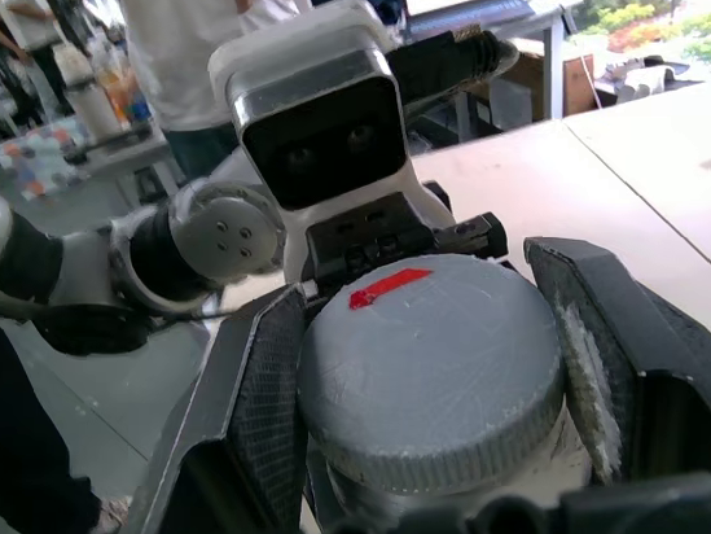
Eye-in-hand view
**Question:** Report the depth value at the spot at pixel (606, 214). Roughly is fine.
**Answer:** The camera is 469 mm from the spot at pixel (606, 214).

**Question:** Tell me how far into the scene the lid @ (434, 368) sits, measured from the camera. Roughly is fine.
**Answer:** Approximately 86 mm.

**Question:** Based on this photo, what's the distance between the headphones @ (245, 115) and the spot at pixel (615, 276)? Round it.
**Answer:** No headphones in view, so I can't say.

